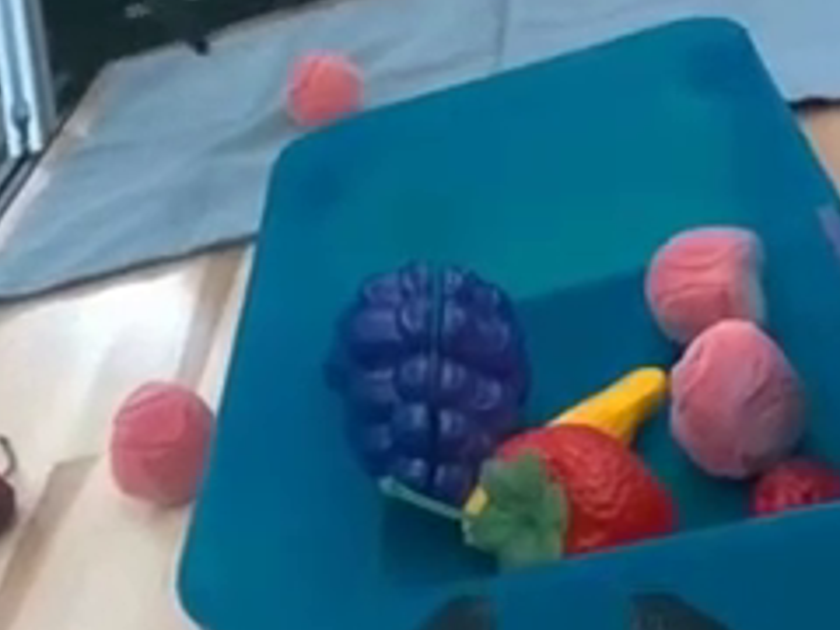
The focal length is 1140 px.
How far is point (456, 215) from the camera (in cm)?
32.3
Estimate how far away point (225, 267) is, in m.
0.41
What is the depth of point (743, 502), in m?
0.25
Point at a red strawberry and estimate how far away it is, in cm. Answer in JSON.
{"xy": [575, 491], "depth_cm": 22.1}
